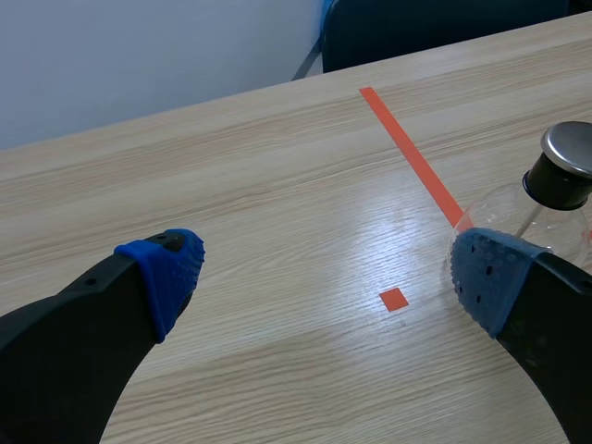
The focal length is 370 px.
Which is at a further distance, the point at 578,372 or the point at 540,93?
the point at 540,93

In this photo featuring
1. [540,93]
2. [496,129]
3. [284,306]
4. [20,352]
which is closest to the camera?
[20,352]

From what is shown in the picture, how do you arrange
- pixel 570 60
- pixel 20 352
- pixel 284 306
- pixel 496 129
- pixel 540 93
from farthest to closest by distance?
1. pixel 570 60
2. pixel 540 93
3. pixel 496 129
4. pixel 284 306
5. pixel 20 352

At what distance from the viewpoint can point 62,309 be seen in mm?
68

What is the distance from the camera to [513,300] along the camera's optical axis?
89 mm

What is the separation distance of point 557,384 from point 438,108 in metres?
0.473

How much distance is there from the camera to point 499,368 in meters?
0.289

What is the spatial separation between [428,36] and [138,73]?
0.541m

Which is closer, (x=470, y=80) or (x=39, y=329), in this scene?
(x=39, y=329)

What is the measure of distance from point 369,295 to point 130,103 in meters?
0.654

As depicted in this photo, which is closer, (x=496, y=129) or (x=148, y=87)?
(x=496, y=129)

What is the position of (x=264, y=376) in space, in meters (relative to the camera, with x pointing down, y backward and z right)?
(0.123, -0.301, -0.029)

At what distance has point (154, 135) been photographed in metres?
0.510

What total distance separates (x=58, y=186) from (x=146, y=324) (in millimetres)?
465

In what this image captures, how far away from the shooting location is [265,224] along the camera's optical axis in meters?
0.397

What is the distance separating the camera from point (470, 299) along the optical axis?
10.6 centimetres

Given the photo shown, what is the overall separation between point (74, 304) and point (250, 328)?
26.8 centimetres

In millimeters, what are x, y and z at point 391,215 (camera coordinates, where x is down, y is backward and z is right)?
(-15, -389, 99)

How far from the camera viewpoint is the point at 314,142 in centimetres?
47.0

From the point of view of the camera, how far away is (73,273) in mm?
380

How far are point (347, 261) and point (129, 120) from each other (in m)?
0.398

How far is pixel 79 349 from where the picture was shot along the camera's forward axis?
0.072 metres

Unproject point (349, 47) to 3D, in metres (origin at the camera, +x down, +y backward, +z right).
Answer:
(-0.293, -0.581, 0.081)
